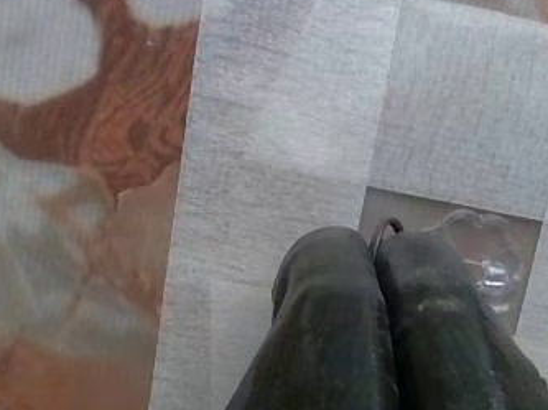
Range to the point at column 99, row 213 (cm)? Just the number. 12.4
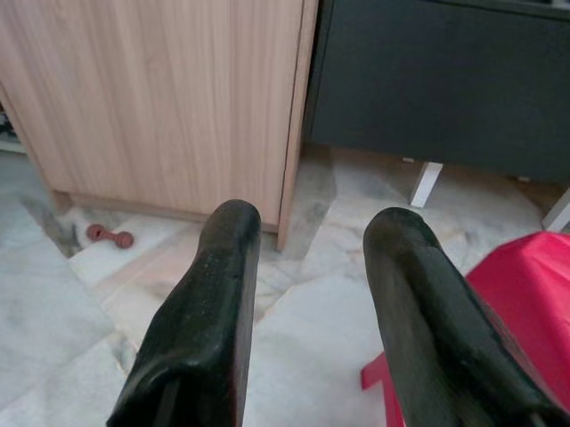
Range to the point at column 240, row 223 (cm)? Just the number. 9.1
